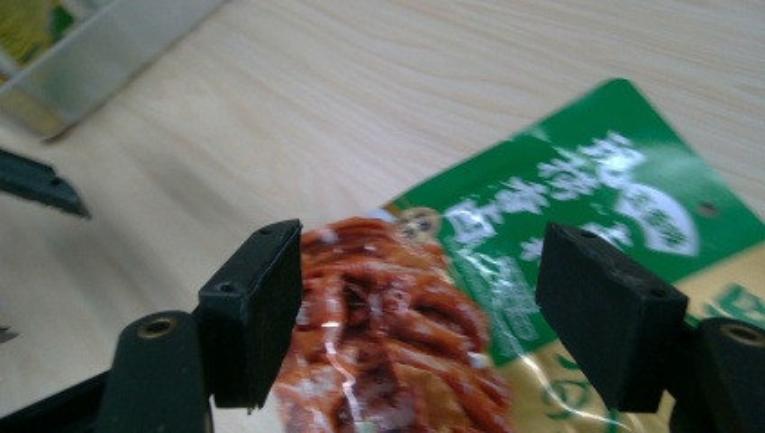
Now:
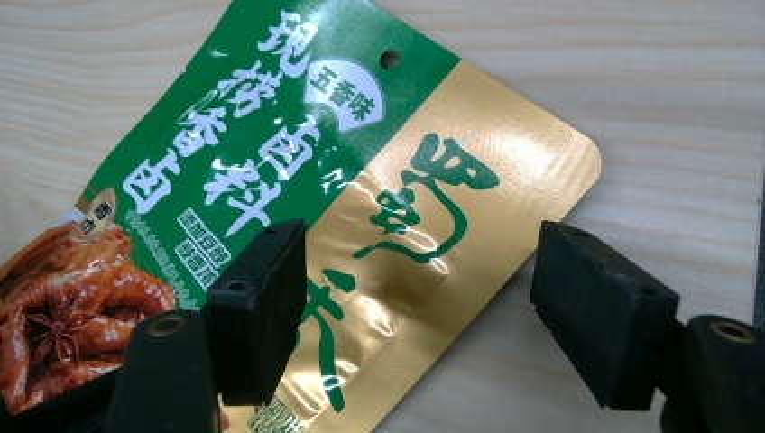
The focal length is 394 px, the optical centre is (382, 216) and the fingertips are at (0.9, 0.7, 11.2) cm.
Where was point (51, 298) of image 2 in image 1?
[370, 277]
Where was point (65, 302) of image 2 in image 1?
[382, 285]
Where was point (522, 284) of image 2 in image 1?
out of view
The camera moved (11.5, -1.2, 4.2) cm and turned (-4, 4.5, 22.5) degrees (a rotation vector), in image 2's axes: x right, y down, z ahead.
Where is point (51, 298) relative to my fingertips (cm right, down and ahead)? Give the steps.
Same point in image 1: (370, 277)
Lens distortion: small
With the camera's turn undone = (370, 277) rotated by (4, -4.5, -22.5) degrees = (359, 256)
Shift in x = 359 - 51 = 308 px
Pixels from centre = 359 - 382 = -23 px
Depth = (focal length × move right - pixels from centre × move ahead) / shift = (394 × 11.5 - (-23) × 4.2) / 308 = (4531 - (-96.6)) / 308 = 4627.6 / 308 = 15.0 cm
Right of the camera ≈ -12.8 cm
Down from the camera ≈ 3.2 cm
Offset = (right, down, depth) - fingertips = (-12.8, 3.2, 15.0) - (0.9, 0.7, 11.2) = (-13.7, 2.5, 3.8) cm
If I closed now, would that point be between the fingertips? no
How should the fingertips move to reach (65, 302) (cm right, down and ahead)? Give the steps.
Same point in image 1: (382, 285)
Lens distortion: small
With the camera's turn undone = (382, 285) rotated by (4, -4.5, -22.5) degrees = (373, 258)
Shift in x = 373 - 65 = 308 px
Pixels from centre = 373 - 382 = -9 px
Depth = (focal length × move right - pixels from centre × move ahead) / shift = (394 × 11.5 - (-9) × 4.2) / 308 = (4531 - (-37.8)) / 308 = 4568.8 / 308 = 14.8 cm
Right of the camera = (x - centre x) × depth / focal length = (65 - 382) × 14.8 / 394 = -11.9 cm
Down from the camera = (y - centre y) × depth / focal length = (302 - 216) × 14.8 / 394 = 3.2 cm
Offset = (right, down, depth) - fingertips = (-11.9, 3.2, 14.8) - (0.9, 0.7, 11.2) = (-12.8, 2.5, 3.6) cm
If I closed now, would that point be between the fingertips? no
